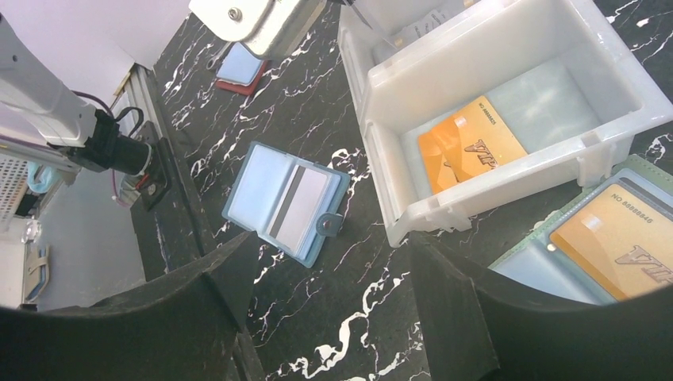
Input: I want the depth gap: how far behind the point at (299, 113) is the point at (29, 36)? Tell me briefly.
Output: The point at (29, 36) is 0.239 m farther back.
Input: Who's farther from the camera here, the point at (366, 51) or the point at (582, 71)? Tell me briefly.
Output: The point at (366, 51), I'd say.
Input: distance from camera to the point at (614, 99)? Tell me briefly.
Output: Close to 0.197 m.
